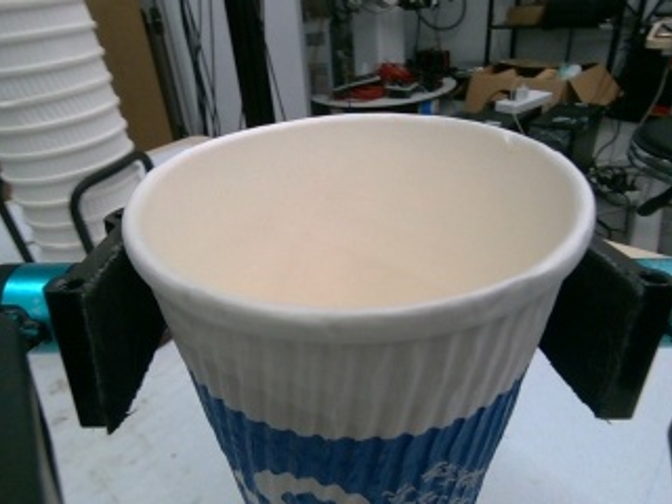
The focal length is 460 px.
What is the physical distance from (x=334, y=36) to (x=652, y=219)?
7.689ft

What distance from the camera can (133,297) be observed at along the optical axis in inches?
3.15

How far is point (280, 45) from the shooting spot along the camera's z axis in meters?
2.29

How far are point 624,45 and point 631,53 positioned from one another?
16.1 centimetres

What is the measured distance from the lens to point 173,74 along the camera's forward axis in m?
1.97

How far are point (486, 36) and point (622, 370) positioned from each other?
3330 mm

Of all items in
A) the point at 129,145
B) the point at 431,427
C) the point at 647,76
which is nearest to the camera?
the point at 431,427

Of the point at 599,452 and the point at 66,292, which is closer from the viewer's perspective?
the point at 66,292

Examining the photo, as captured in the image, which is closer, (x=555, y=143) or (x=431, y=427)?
(x=431, y=427)

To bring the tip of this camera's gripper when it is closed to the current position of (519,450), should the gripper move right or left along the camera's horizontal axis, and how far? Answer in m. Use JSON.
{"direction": "right", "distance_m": 0.090}

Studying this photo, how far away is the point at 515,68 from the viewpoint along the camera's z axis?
8.607ft

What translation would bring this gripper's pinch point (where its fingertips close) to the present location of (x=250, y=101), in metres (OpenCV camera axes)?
(-0.274, -0.486, 1.326)

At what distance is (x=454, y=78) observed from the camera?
316.9 cm

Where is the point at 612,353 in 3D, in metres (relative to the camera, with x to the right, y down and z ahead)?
(0.046, 0.017, 0.079)

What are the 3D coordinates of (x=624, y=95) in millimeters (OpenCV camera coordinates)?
(1517, -827, 2509)

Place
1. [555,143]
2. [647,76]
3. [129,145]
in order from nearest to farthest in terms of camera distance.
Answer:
[129,145] → [555,143] → [647,76]

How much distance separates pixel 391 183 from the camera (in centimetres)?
10.4

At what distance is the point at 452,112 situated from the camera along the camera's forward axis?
2.99 m

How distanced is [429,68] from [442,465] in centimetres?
342.6

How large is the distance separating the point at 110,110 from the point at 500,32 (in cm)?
334.6

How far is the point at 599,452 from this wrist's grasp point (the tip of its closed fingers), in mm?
194

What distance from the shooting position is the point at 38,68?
22.2cm

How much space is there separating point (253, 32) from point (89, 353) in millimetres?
1468

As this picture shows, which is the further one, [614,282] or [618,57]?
[618,57]

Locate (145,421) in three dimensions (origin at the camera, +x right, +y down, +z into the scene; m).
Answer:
(-0.111, 0.099, 0.258)

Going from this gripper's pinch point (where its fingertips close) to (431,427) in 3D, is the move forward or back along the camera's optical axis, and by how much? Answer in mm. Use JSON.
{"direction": "back", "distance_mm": 48}

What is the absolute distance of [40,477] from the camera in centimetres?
4.3
